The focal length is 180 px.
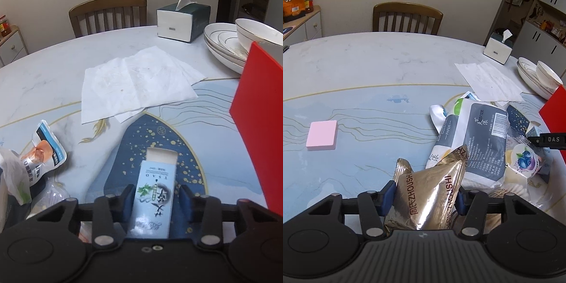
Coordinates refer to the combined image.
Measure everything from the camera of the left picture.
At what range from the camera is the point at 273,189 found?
0.463 feet

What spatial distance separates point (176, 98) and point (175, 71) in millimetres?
67

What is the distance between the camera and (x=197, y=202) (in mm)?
93

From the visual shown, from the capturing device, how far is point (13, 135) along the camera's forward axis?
0.24 m

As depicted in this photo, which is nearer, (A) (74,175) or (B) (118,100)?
(A) (74,175)

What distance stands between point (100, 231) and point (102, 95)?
0.23 m

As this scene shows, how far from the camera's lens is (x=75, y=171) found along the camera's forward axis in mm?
197

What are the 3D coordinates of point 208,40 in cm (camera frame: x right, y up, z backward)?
(11.5, 18.1, -26.8)

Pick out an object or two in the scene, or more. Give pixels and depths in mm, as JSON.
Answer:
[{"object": "pale blue carton", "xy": [156, 194], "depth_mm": 129}]

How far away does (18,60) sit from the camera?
43.5cm

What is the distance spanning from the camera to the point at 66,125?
24.0cm

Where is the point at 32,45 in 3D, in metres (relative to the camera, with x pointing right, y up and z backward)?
(-0.743, 0.637, -0.916)

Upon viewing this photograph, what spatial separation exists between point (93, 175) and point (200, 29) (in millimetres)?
413

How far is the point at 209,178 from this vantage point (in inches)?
6.98

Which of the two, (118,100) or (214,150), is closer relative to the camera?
(214,150)

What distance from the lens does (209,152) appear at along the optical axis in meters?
0.20

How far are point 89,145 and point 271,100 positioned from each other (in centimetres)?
20.7
